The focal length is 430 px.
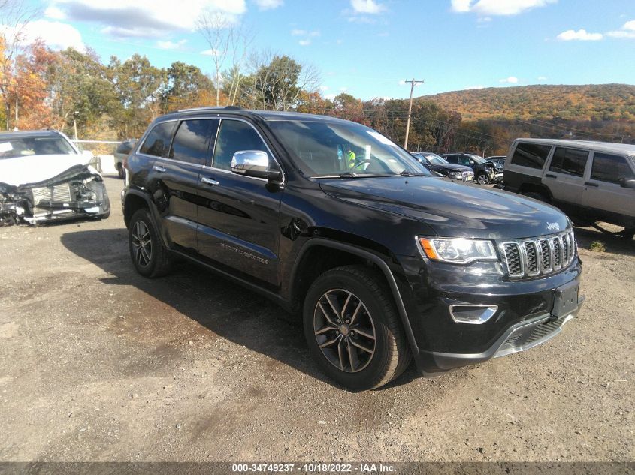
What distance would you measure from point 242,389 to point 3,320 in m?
2.56

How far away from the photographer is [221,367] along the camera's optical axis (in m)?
3.24

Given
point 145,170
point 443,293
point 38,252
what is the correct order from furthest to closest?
point 38,252
point 145,170
point 443,293

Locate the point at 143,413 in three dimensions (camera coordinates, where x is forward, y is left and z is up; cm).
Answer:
(268, 109, -110)

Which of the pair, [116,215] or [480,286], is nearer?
[480,286]

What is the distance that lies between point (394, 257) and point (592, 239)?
7997 mm

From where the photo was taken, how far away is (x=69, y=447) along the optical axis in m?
2.37

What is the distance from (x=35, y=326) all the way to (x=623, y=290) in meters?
6.54

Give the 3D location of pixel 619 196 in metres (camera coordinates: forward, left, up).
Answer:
(7.81, -5.50, 0.75)

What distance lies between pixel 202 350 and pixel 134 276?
220 centimetres

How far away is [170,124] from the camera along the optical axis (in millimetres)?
4715

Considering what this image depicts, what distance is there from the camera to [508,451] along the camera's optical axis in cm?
243

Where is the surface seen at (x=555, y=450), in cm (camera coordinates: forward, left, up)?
(244, -136, -121)

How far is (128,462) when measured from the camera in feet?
7.46

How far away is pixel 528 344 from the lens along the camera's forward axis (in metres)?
2.66

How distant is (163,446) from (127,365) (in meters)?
1.03

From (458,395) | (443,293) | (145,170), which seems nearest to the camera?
(443,293)

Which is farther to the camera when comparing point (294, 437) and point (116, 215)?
point (116, 215)

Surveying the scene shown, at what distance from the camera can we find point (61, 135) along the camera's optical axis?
8578 millimetres

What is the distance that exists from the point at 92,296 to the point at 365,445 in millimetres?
3482

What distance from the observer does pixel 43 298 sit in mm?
4504

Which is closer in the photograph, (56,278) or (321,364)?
(321,364)

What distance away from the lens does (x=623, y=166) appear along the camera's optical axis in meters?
7.89
